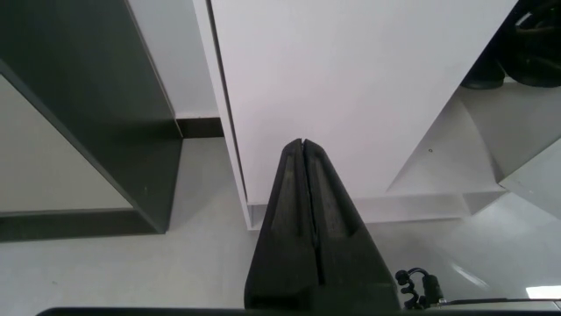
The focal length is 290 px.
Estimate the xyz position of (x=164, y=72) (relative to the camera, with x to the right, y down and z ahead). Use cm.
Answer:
(-24.1, -18.6, 58.9)

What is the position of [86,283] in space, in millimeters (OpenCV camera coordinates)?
(-384, 239, 557)

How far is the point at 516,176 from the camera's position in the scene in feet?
1.625

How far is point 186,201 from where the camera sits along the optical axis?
2.165 feet

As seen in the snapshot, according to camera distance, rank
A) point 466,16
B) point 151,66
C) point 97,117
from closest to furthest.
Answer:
point 466,16
point 97,117
point 151,66

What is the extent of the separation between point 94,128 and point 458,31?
42.5 centimetres

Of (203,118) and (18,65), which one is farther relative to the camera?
(203,118)

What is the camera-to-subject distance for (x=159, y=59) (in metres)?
0.563

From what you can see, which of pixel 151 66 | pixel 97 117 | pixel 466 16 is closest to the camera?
pixel 466 16

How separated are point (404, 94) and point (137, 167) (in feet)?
1.415

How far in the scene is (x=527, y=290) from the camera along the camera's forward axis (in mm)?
574

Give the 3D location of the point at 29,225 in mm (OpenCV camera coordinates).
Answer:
(-527, 131, 592)

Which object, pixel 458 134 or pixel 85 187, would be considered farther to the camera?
pixel 458 134

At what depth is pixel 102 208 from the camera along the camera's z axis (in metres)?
0.487

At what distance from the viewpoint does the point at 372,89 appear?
0.295 metres

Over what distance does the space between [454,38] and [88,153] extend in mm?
426

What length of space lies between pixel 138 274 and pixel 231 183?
0.268 metres

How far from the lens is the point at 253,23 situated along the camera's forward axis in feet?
0.747

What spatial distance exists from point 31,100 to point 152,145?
0.273 metres

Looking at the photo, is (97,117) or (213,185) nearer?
(97,117)

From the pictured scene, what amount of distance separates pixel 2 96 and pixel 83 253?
0.423 m

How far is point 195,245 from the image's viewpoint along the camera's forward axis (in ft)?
1.980

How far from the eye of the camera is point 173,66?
0.579 meters
